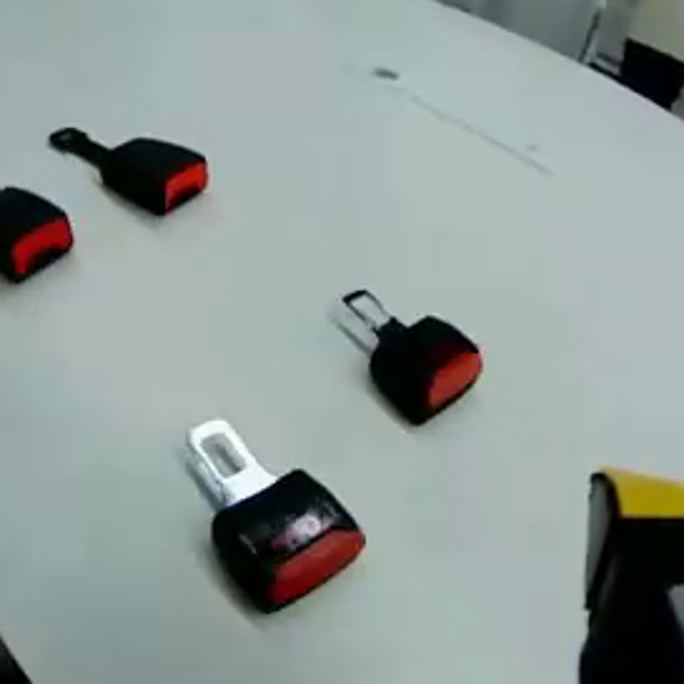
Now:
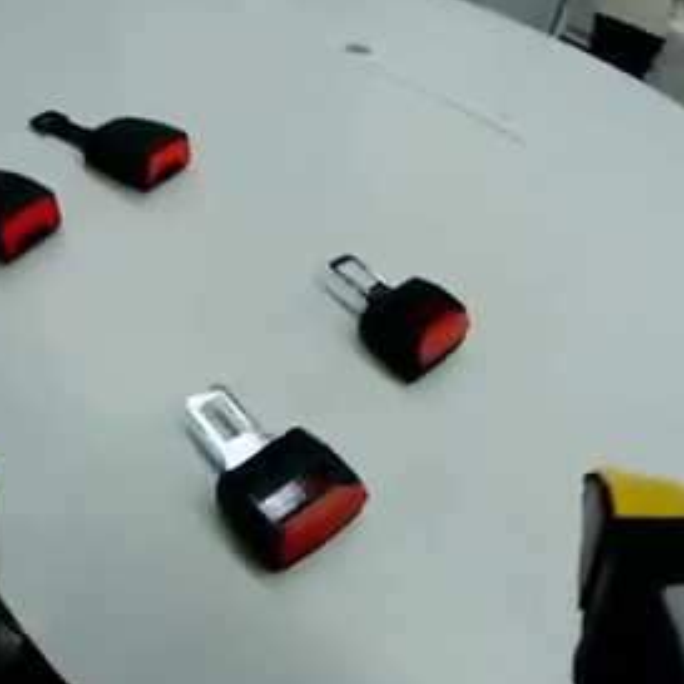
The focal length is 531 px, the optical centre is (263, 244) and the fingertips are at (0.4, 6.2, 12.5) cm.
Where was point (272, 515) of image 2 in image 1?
[266, 557]
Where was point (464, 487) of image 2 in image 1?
[469, 533]
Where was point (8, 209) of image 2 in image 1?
[20, 228]
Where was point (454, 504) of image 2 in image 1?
[458, 550]
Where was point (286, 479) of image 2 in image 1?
[283, 521]
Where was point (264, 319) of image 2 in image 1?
[273, 353]
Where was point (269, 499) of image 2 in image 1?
[264, 541]
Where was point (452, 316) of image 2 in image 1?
[464, 359]
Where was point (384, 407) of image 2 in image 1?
[391, 449]
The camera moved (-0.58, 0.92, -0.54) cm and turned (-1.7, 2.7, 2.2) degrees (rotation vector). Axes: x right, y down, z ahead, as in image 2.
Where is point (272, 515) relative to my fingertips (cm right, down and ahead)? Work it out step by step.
Match in image 1: (266, 557)
Lens distortion: too large to triangulate
Depth by eye ≈ 18.5 cm
Right of the camera ≈ 0.3 cm
Down from the camera ≈ 10.4 cm
Offset = (right, down, depth) − fingertips = (0.3, 10.4, 18.5) − (0.4, 6.2, 12.5) = (-0.1, 4.2, 6.0) cm
Is that point where the fingertips would close? no
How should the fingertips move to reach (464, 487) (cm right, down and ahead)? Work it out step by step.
Match in image 1: (469, 533)
Lens distortion: too large to triangulate
Depth by eye ≈ 22.6 cm
Right of the camera ≈ 9.8 cm
Down from the camera ≈ 11.8 cm
Offset = (right, down, depth) − fingertips = (9.8, 11.8, 22.6) − (0.4, 6.2, 12.5) = (9.4, 5.6, 10.1) cm
Is that point where the fingertips would close? no
